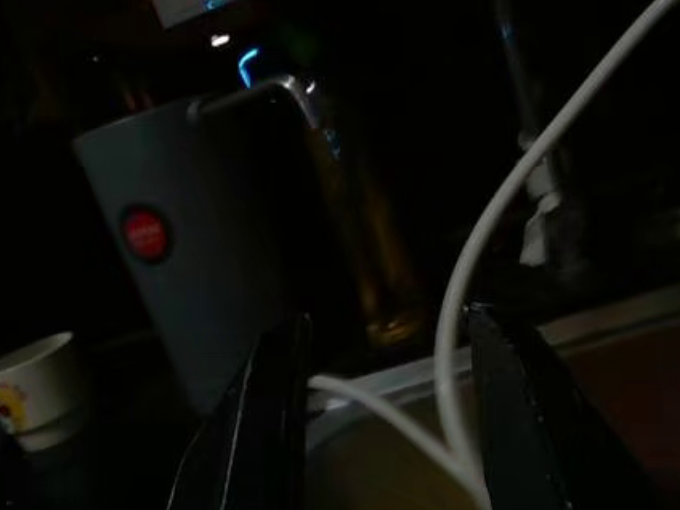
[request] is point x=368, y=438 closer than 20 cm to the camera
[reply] nope
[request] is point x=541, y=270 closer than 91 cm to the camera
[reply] yep
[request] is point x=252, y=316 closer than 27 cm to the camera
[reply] nope
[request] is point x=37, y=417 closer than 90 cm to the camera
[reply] yep
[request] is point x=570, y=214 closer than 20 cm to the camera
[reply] nope
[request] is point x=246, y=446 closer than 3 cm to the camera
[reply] nope
